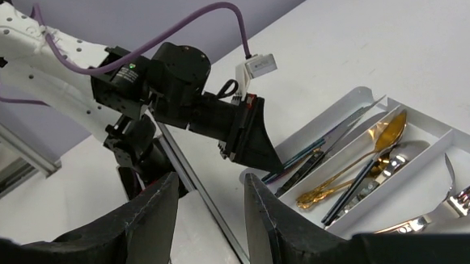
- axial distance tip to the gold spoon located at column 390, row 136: 0.21 meters
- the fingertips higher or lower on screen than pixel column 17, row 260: Higher
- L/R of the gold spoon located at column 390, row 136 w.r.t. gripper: Right
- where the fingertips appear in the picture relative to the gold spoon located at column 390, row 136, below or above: Below
